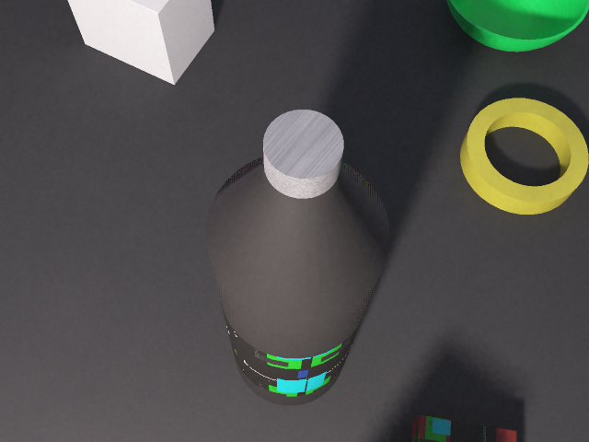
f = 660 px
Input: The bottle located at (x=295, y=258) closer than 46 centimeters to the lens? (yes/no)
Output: Yes
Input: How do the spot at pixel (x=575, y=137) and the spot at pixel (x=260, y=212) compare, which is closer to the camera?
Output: The spot at pixel (x=260, y=212)
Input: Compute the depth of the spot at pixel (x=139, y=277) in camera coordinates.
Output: 55.0 centimeters
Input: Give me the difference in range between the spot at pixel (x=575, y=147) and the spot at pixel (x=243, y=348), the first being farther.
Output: 19.0 centimeters
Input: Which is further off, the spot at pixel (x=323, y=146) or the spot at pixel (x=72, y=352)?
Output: The spot at pixel (x=72, y=352)
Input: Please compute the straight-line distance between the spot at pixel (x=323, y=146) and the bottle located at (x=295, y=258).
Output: 5.4 centimeters
